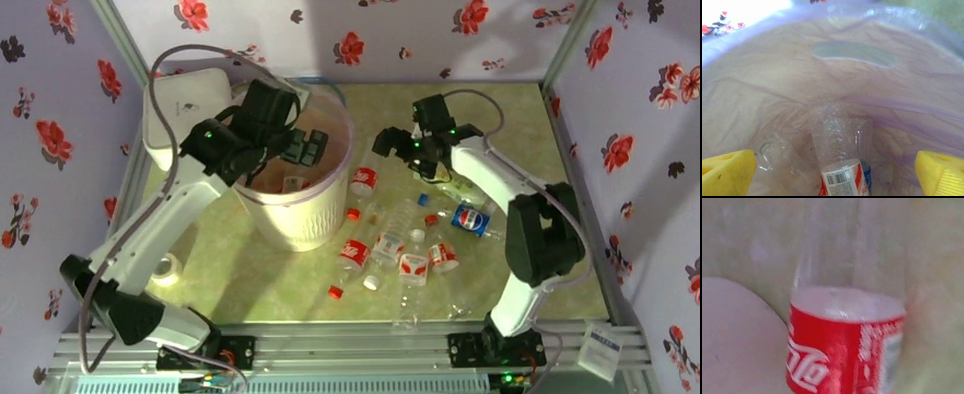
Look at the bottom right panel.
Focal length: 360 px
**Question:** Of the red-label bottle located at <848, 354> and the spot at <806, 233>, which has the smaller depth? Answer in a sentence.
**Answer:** Between the red-label bottle located at <848, 354> and the spot at <806, 233>, the one more in the foreground is the red-label bottle located at <848, 354>.

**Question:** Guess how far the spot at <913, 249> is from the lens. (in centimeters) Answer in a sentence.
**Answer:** The spot at <913, 249> is at a depth of 20.5 cm.

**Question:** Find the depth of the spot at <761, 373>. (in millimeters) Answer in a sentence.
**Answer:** The z-distance from the camera to the spot at <761, 373> is 236 mm.

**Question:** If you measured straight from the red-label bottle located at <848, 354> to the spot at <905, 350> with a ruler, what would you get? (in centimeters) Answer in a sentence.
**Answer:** The real-world distance between the red-label bottle located at <848, 354> and the spot at <905, 350> is approximately 5.8 cm.

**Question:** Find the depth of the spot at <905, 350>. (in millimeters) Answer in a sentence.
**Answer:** The camera is separated from the spot at <905, 350> by 221 mm.

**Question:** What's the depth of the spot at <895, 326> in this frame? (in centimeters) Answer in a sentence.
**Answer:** Seen from the camera, the spot at <895, 326> lies at a depth of 18.3 cm.

